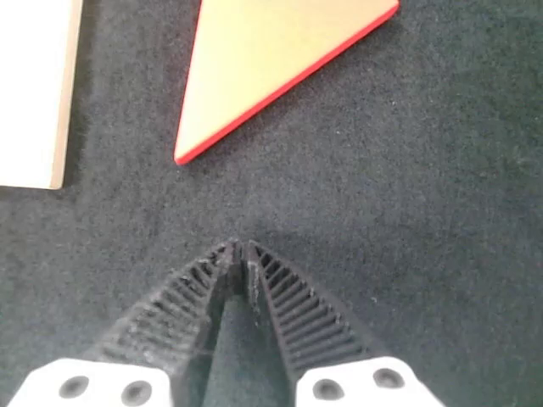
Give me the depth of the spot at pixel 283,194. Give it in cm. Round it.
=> About 14 cm.
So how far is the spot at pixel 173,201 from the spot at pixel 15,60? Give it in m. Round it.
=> About 0.08 m.
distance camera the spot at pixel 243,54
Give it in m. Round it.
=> About 0.14 m.
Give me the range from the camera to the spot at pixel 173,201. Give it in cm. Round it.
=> About 14 cm.
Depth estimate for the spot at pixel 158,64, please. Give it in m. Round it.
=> About 0.14 m.
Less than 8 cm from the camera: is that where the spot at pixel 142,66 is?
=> No.
